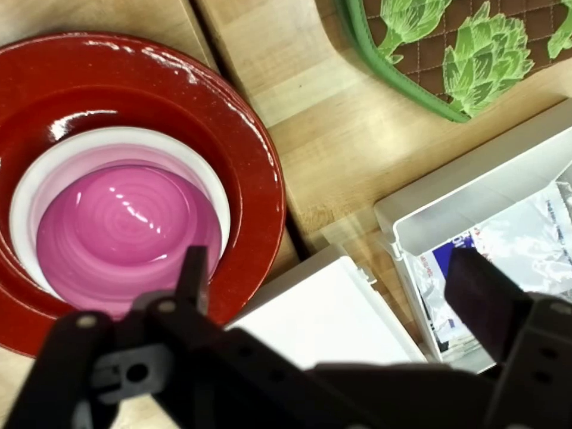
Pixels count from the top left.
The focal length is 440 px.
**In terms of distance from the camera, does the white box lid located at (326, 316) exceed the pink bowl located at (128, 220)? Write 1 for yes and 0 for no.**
1

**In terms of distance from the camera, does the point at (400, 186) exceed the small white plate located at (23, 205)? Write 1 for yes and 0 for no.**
1

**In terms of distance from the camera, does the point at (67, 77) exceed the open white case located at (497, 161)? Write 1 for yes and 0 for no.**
0

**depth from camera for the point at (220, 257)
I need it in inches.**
14 inches

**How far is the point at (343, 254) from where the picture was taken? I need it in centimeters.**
37 centimeters

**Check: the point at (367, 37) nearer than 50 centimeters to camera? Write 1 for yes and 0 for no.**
1

